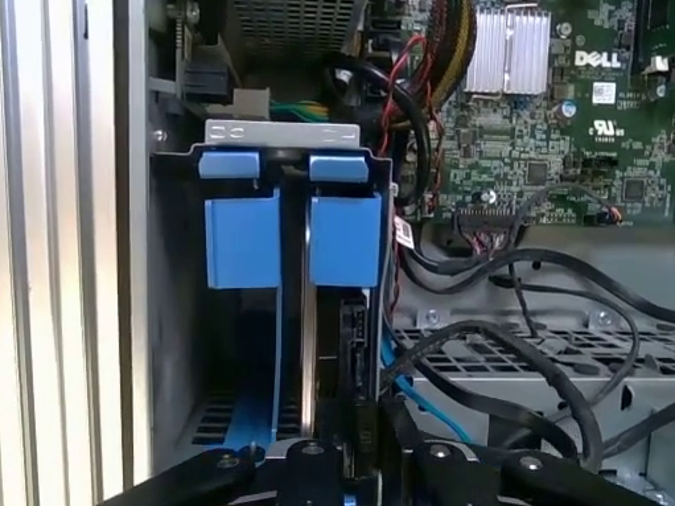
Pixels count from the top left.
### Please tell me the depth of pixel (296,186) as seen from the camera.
About 16.0cm from the camera.

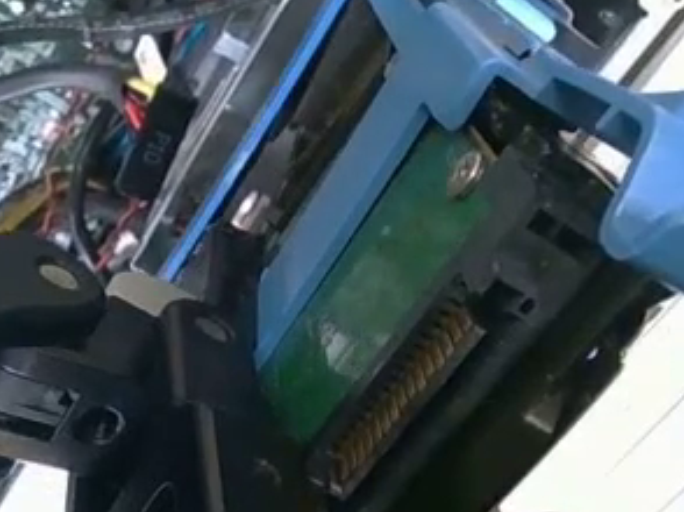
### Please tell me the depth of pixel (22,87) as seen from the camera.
About 18.2cm from the camera.

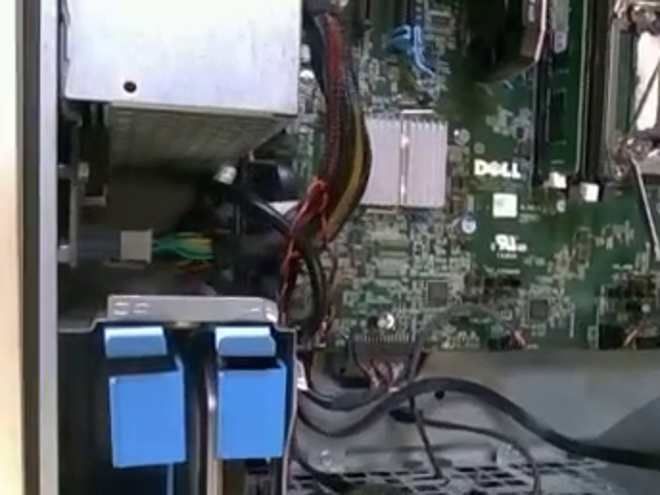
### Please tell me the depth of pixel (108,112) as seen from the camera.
About 21.1cm from the camera.

